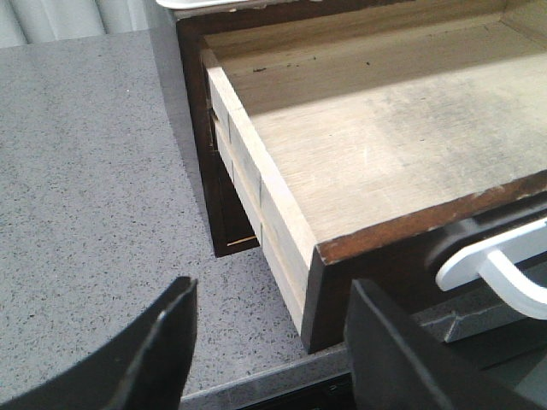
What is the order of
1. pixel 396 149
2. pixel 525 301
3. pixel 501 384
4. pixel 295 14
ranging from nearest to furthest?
pixel 501 384
pixel 525 301
pixel 295 14
pixel 396 149

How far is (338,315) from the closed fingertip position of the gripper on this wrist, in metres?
0.069

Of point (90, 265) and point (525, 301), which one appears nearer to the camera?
point (525, 301)

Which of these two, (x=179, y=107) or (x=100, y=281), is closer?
(x=179, y=107)

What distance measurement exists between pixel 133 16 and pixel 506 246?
70.8 centimetres

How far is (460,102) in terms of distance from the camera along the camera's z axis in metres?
0.329

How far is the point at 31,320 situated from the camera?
334 mm

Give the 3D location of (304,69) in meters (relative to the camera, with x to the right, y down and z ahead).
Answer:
(0.025, -0.097, 0.344)

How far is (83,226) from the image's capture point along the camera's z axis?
404mm

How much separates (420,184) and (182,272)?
0.693 ft

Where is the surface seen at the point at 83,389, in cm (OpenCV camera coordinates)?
(-2.9, 3.0, 6.4)

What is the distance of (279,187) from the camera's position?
0.190m

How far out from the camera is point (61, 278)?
361 millimetres

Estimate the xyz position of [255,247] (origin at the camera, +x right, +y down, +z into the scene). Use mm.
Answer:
(-17, 54, 383)

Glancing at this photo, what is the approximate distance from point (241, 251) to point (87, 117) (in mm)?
300

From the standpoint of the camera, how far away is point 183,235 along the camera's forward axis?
1.298 ft

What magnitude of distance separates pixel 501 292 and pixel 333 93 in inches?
7.75

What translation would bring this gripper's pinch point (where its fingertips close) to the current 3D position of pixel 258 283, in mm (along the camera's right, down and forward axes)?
(-13, 47, 240)

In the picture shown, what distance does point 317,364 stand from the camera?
315 millimetres

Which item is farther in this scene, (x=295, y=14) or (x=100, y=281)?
(x=100, y=281)

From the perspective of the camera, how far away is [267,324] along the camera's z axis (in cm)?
32.9

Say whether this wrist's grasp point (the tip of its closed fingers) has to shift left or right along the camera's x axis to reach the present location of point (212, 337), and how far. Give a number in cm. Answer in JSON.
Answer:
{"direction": "left", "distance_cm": 4.6}

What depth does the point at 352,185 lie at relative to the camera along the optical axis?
267 mm

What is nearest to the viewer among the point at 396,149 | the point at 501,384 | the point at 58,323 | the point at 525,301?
the point at 501,384

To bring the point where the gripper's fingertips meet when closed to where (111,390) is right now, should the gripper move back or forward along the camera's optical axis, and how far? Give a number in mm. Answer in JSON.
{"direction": "back", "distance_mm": 53}

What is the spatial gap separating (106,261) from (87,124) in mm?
227

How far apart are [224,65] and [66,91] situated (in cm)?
35.4
